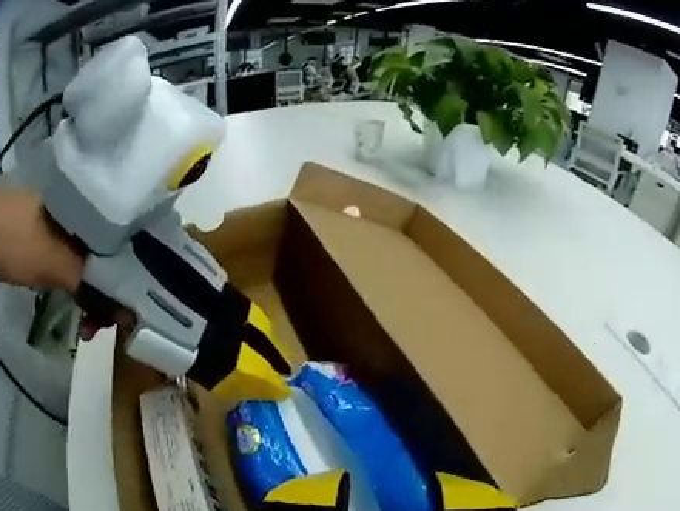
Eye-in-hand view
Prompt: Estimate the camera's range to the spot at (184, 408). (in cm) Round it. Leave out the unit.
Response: 16

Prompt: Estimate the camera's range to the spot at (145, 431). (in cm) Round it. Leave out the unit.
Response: 14

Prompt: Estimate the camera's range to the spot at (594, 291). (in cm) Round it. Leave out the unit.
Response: 34

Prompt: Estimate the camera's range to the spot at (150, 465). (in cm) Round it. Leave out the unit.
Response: 12

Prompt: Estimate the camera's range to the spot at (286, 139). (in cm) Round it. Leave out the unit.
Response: 87

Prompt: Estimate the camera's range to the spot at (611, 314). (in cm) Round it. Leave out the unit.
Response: 30

